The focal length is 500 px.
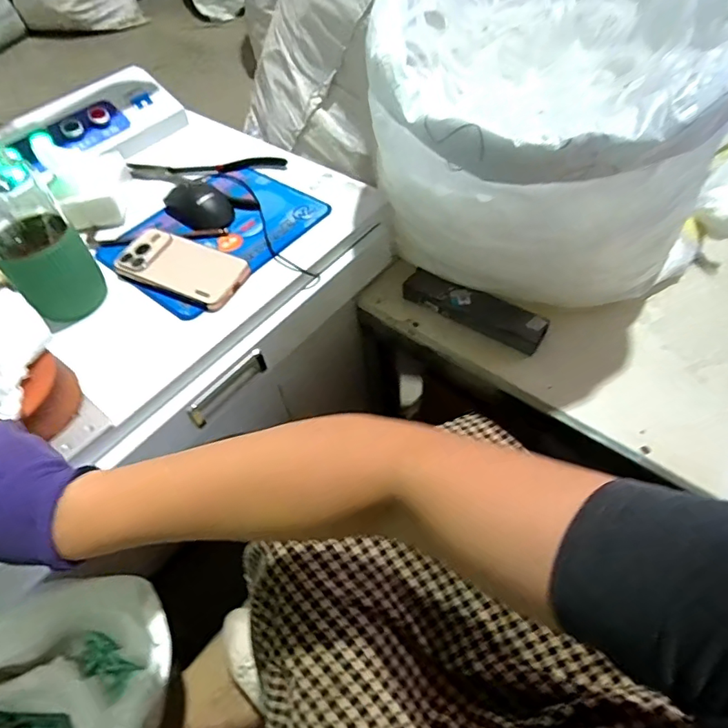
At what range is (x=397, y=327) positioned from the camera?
0.689m

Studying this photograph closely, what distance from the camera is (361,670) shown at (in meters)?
0.426

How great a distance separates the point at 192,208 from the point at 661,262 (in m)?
0.611

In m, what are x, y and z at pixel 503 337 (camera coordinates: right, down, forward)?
(0.181, -0.035, 0.650)

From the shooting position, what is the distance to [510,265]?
0.599 meters

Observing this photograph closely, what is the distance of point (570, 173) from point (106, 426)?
0.484 meters

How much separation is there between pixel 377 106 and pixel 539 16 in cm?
20.3

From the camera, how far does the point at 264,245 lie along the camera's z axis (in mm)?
632

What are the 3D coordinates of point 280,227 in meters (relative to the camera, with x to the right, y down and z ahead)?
(-0.109, -0.178, 0.652)

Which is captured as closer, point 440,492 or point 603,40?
point 440,492

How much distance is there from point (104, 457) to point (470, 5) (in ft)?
2.007

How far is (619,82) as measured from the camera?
480mm

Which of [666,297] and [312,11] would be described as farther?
[312,11]

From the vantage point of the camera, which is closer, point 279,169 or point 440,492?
point 440,492

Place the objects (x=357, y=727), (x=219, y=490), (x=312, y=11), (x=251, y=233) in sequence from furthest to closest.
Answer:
(x=312, y=11), (x=251, y=233), (x=357, y=727), (x=219, y=490)

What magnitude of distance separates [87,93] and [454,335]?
0.666 meters

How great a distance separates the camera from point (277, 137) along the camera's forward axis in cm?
100.7

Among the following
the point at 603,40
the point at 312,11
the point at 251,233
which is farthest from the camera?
the point at 312,11

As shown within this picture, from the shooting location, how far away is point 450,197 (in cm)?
52.0

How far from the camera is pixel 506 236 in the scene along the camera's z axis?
0.549 metres

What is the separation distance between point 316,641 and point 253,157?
0.639m

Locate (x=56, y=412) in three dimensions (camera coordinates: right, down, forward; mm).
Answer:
(-294, 46, 478)

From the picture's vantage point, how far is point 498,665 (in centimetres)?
43.6
